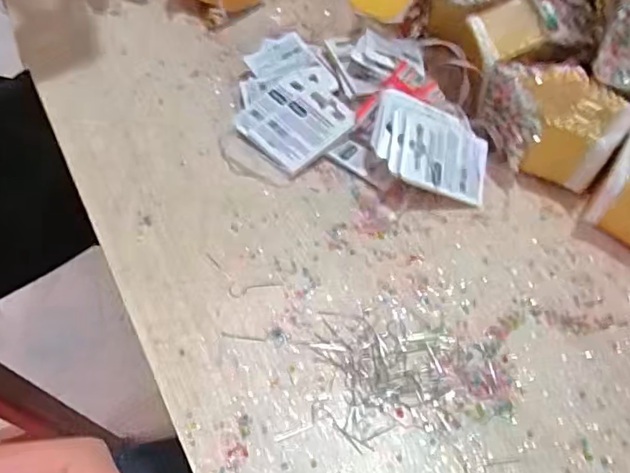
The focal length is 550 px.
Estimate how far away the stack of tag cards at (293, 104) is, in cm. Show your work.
Edges: (246, 56), (326, 153)
True size ≈ 8.5 cm
Size in pixels = √((326 - 246)² + (153 - 56)²) = 126 px
Distance = focal length · true size / size in pixels = 550 · 8.5 / 126 = 37.1 cm
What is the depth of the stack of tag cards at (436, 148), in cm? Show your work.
Edges: (372, 125), (485, 172)
True size ≈ 7.5 cm
Size in pixels = √((485 - 372)² + (172 - 125)²) = 122 px
Distance = focal length · true size / size in pixels = 550 · 7.5 / 122 = 33.8 cm
